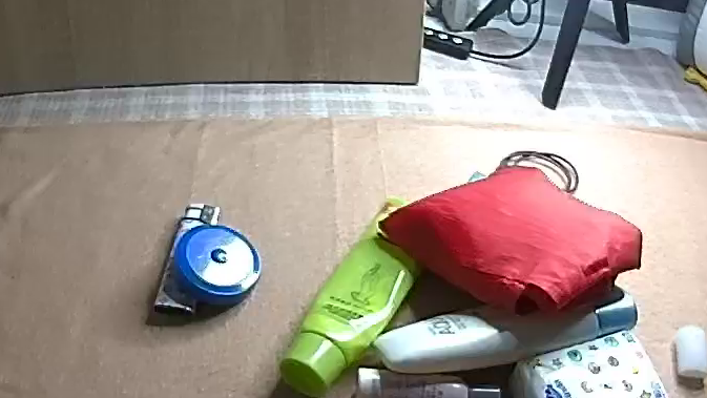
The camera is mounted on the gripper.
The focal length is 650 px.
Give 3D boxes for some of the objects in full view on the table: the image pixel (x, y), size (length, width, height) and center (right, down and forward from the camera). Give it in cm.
1. green tube: [368, 288], [12.4, 3.9, 2.5], [0.3, 5.4, 34.3] cm

